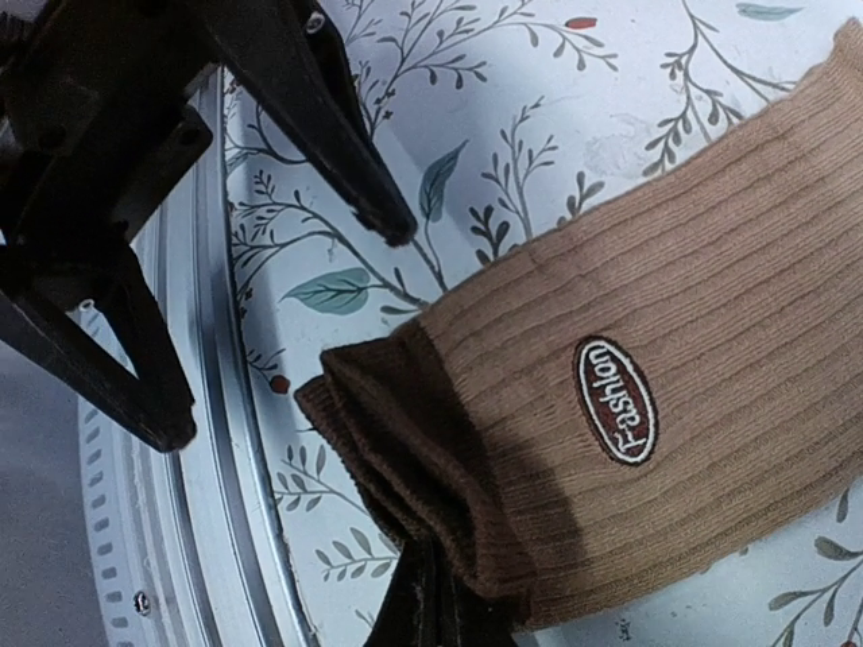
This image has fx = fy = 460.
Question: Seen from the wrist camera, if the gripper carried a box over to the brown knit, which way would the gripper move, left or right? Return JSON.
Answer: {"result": "right"}

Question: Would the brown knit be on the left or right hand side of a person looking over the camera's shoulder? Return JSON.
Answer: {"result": "right"}

